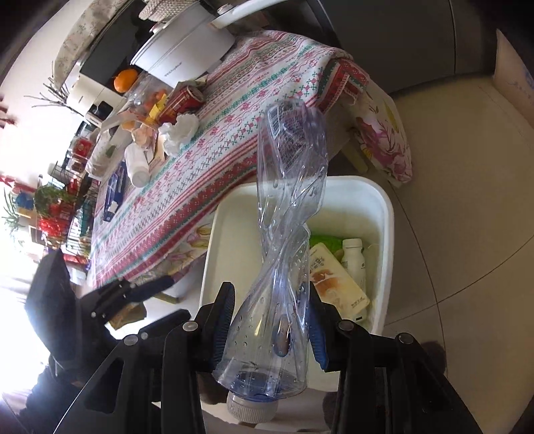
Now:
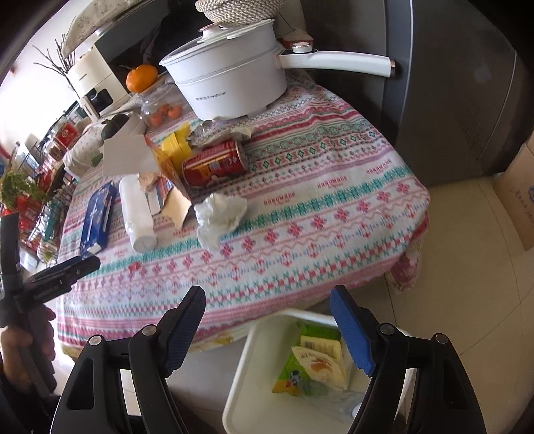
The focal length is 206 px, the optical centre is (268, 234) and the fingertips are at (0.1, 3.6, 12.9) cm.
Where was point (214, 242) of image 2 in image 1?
[176, 149]
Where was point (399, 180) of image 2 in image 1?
[306, 52]
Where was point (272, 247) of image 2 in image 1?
[214, 136]
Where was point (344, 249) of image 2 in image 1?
[259, 110]
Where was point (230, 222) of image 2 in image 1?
[187, 133]
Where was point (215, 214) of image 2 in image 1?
[172, 129]
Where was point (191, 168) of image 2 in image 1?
[162, 115]
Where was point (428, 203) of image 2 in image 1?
[332, 52]
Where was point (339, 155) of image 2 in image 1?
[265, 62]
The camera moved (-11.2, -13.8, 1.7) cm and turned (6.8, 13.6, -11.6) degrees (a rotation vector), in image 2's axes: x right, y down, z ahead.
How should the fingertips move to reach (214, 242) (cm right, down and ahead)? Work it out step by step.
Same point in image 1: (176, 149)
Lens distortion: too large to triangulate
Depth ≈ 22.5 cm
Right of the camera ≈ -6.1 cm
Down from the camera ≈ 0.9 cm
Offset = (right, down, depth) - fingertips = (-6.1, 0.9, 22.5) - (0.1, 3.6, 12.9) = (-6.2, -2.7, 9.6) cm
Would the fingertips close on that exact spot? no
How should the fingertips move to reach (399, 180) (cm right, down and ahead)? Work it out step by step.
Same point in image 1: (306, 52)
Lens distortion: large, but it mostly cancels out here
With the camera's turn undone = (306, 52) rotated by (-6.8, -13.6, 11.6) degrees = (285, 101)
Parallax in x = 285 - 399 = -114 px
Pixels from centre = 285 - 268 = 17 px
Depth = (focal length × move right - pixels from centre × move ahead) / parallax = (206 × (-11.2) - 17 × 1.7) / (-114) = (-2307.2 - 28.9) / (-114) = -2336.1 / (-114) = 20.5 cm
Right of the camera ≈ 15.7 cm
Down from the camera ≈ -6.5 cm
Offset = (right, down, depth) - fingertips = (15.7, -6.5, 20.5) - (0.1, 3.6, 12.9) = (15.6, -10.1, 7.6) cm
Would the fingertips close on that exact spot? no
